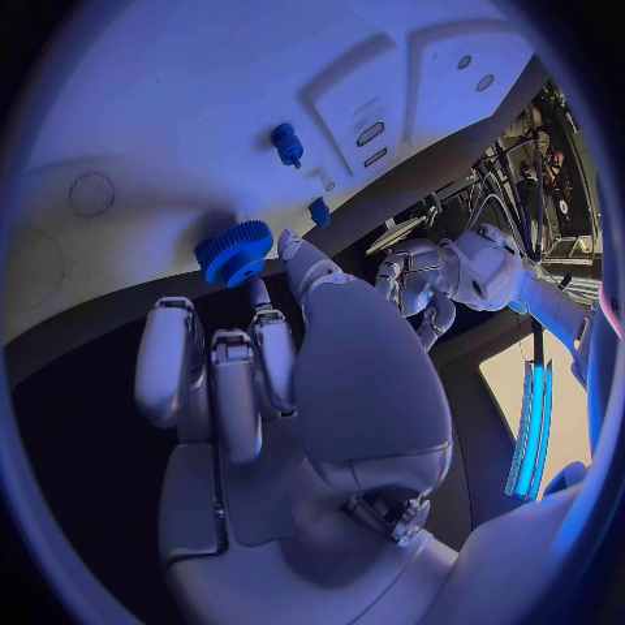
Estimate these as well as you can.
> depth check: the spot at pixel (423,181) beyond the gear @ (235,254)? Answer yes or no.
Yes.
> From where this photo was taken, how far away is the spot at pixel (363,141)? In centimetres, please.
10.3
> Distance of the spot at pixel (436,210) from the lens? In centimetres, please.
97.2
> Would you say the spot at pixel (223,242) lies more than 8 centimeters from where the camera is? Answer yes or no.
Yes.
